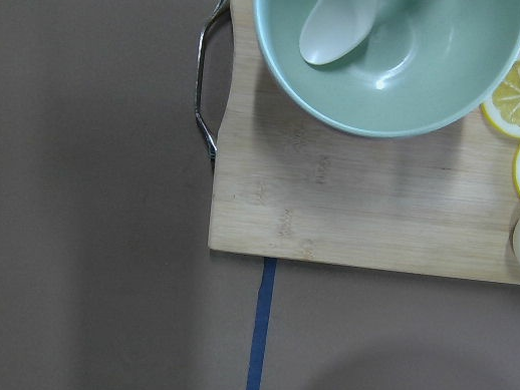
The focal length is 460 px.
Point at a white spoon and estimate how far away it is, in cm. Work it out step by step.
Pixel: (340, 19)
Opposite edges: (313, 7), (367, 34)
Apparent span = √((367 − 313)² + (34 − 7)²) = 60 px
Actual span ≈ 3.5 cm
Depth = focal length × actual span ÷ apparent span = 460 × 3.5 ÷ 60 = 26.8 cm
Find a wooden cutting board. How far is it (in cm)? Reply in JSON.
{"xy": [428, 205], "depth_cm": 31.5}
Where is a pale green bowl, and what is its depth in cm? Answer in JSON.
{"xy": [443, 43], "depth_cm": 26.9}
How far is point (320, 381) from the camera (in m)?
0.34
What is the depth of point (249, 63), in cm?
30.1
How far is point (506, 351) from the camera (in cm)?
33.5
